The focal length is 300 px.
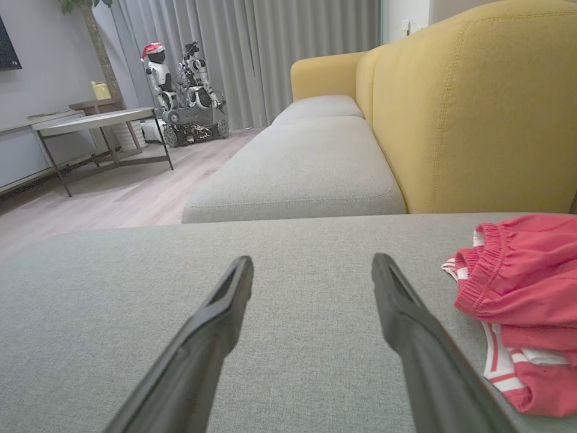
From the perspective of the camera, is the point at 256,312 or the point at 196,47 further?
the point at 196,47

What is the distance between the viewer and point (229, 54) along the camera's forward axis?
359.6 cm

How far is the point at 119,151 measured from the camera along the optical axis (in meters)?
3.143

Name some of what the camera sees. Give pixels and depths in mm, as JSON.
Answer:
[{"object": "garment", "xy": [571, 300], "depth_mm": 190}]

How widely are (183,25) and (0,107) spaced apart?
2.079m

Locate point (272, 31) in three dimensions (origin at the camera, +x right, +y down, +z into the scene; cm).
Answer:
(-17.1, -205.1, 344.4)

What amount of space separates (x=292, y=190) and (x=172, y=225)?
279 millimetres

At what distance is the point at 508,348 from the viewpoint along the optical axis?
0.694ft

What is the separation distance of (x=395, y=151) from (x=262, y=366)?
2.490 feet

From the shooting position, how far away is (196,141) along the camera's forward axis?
11.038ft

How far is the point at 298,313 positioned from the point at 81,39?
12.680 feet

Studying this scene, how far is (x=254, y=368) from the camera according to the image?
0.245 meters

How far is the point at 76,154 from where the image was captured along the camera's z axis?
8.331ft

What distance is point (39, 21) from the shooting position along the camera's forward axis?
8.643 feet

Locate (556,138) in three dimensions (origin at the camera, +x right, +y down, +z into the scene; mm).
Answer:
(476, -140, 495)

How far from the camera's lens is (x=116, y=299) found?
358 mm

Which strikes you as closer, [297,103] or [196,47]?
[297,103]

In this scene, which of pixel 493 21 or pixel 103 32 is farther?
pixel 103 32
